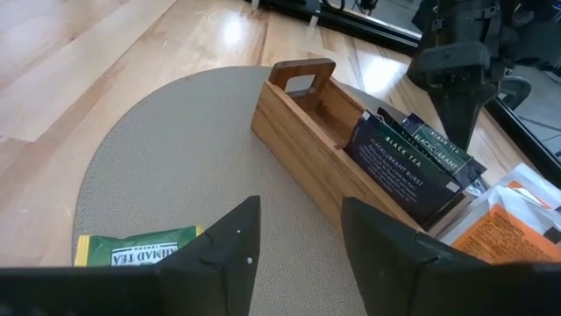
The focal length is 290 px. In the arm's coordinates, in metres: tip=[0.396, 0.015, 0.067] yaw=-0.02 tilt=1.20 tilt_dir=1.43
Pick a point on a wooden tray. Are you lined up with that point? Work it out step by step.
Wooden tray: at (307, 118)
Going straight down, the gripper lands at: (256, 291)
Gap right in the image ≈ 0.020 m
Gap up in the image ≈ 0.105 m
Image right, in the arm's axes = (cos(yaw), sin(yaw)) = (cos(-0.02), sin(-0.02)) = (1.000, -0.020)
Image up, in the arm's axes = (-sin(yaw), cos(yaw)) = (0.020, 1.000)
Move = gap right × image right + gap up × image up = 0.020 × (1.000, -0.020) + 0.105 × (0.020, 1.000) = (0.022, 0.105) m
Target = tip + move = (0.396, 0.015) + (0.022, 0.105) = (0.418, 0.120) m
Distance to move = √(0.022² + 0.105²) = 0.107 m
Lined up (within 0.02 m)? 0.107 ≥ 0.02, so no
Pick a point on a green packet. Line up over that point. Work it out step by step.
Green packet: at (141, 249)
Going straight down, the gripper lands at: (256, 291)
Gap right in the image ≈ -0.065 m
Gap up in the image ≈ 0.010 m
Image right, in the arm's axes = (cos(yaw), sin(yaw)) = (cos(-0.02), sin(-0.02)) = (1.000, -0.020)
Image up, in the arm's axes = (-sin(yaw), cos(yaw)) = (0.020, 1.000)
Move = gap right × image right + gap up × image up = -0.065 × (1.000, -0.020) + 0.010 × (0.020, 1.000) = (-0.065, 0.011) m
Target = tip + move = (0.396, 0.015) + (-0.065, 0.011) = (0.331, 0.026) m
Distance to move = √((-0.065)² + 0.011²) = 0.066 m
Lined up before the move (within 0.02 m)? 0.066 ≥ 0.02, so no
